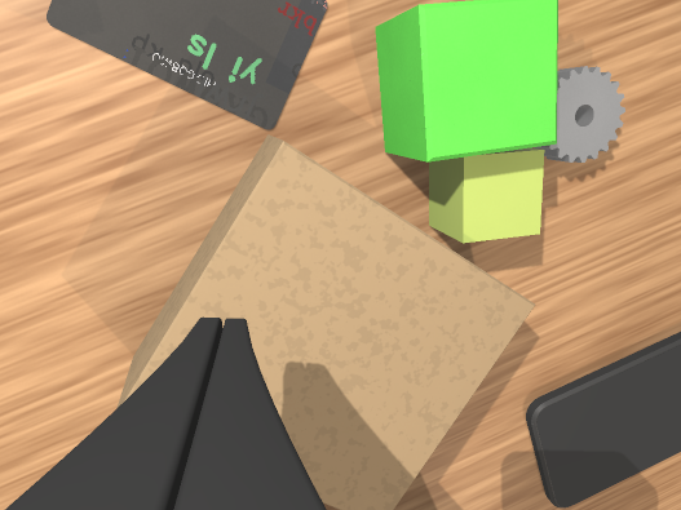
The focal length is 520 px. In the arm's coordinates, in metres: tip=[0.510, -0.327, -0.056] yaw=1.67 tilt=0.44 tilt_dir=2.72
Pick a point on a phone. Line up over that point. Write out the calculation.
Phone: pixel (641, 408)
Spot straight below the gripper: (221, 275)
Gap right in the image ≈ 0.216 m
Gap up in the image ≈ -0.096 m
Image right, in the arm's axes = (cos(yaw), sin(yaw)) = (cos(1.67), sin(1.67)) = (-0.099, 0.995)
Image up, in the arm's axes = (-sin(yaw), cos(yaw)) = (-0.995, -0.099)
Move = gap right × image right + gap up × image up = 0.216 × (-0.099, 0.995) + (-0.096) × (-0.995, -0.099) = (0.074, 0.224) m
Goal = tip + move = (0.510, -0.327) + (0.074, 0.224) = (0.584, -0.103) m
Length of the move = √(0.074² + 0.224²) = 0.236 m
Already lined up (within 0.02 m)? 0.236 ≥ 0.02, so no
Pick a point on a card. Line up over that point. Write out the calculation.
Card: pixel (193, 18)
Spot straight below the gripper: (221, 275)
Gap right in the image ≈ -0.007 m
Gap up in the image ≈ 0.083 m
Image right, in the arm's axes = (cos(yaw), sin(yaw)) = (cos(1.67), sin(1.67)) = (-0.099, 0.995)
Image up, in the arm's axes = (-sin(yaw), cos(yaw)) = (-0.995, -0.099)
Move = gap right × image right + gap up × image up = -0.007 × (-0.099, 0.995) + 0.083 × (-0.995, -0.099) = (-0.082, -0.015) m
Goal = tip + move = (0.510, -0.327) + (-0.082, -0.015) = (0.428, -0.342) m
Length of the move = √((-0.082)² + (-0.015)²) = 0.083 m
Already lined up (within 0.02 m)? 0.083 ≥ 0.02, so no
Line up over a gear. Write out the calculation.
Gear: pixel (589, 115)
Spot straight below the gripper: (221, 275)
Gap right in the image ≈ 0.154 m
Gap up in the image ≈ 0.053 m
Image right, in the arm's axes = (cos(yaw), sin(yaw)) = (cos(1.67), sin(1.67)) = (-0.099, 0.995)
Image up, in the arm's axes = (-sin(yaw), cos(yaw)) = (-0.995, -0.099)
Move = gap right × image right + gap up × image up = 0.154 × (-0.099, 0.995) + 0.053 × (-0.995, -0.099) = (-0.068, 0.148) m
Goal = tip + move = (0.510, -0.327) + (-0.068, 0.148) = (0.442, -0.179) m
Length of the move = √((-0.068)² + 0.148²) = 0.163 m
Already lined up (within 0.02 m)? 0.163 ≥ 0.02, so no
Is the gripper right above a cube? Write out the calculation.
Cube: pixel (487, 195)
Spot straight below the gripper: (221, 275)
Gap right in the image ≈ 0.100 m
Gap up in the image ≈ 0.022 m
Image right, in the arm's axes = (cos(yaw), sin(yaw)) = (cos(1.67), sin(1.67)) = (-0.099, 0.995)
Image up, in the arm's axes = (-sin(yaw), cos(yaw)) = (-0.995, -0.099)
Move = gap right × image right + gap up × image up = 0.100 × (-0.099, 0.995) + 0.022 × (-0.995, -0.099) = (-0.032, 0.097) m
Goal = tip + move = (0.510, -0.327) + (-0.032, 0.097) = (0.478, -0.230) m
Length of the move = √((-0.032)² + 0.097²) = 0.102 m
Lined up (within 0.02 m)? 0.102 ≥ 0.02, so no
